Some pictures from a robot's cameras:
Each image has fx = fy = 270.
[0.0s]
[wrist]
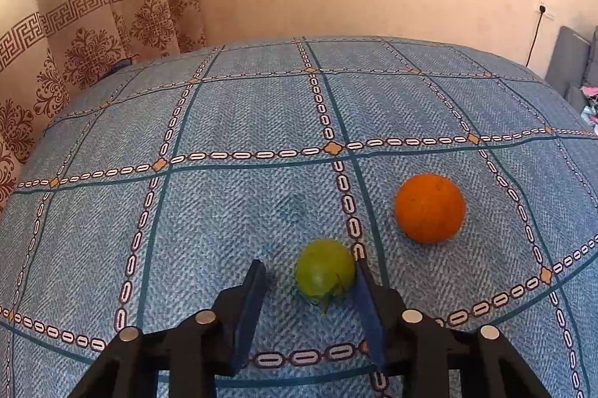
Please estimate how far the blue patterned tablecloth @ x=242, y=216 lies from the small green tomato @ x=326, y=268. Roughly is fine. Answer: Approx. 61mm
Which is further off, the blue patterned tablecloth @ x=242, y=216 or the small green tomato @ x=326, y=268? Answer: The blue patterned tablecloth
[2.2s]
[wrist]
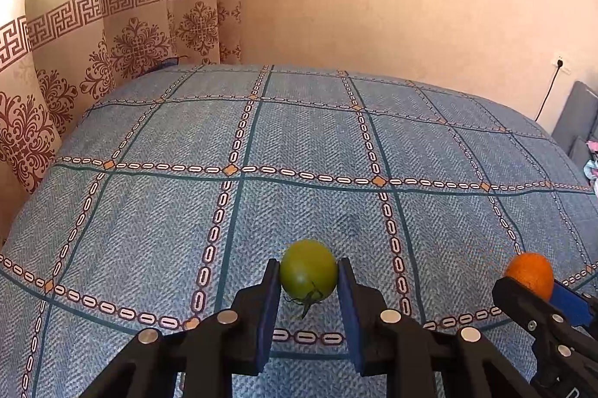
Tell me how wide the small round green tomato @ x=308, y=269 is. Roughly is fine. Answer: Approx. 26mm
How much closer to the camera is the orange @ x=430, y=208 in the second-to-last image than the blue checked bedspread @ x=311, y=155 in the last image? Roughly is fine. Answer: 119mm
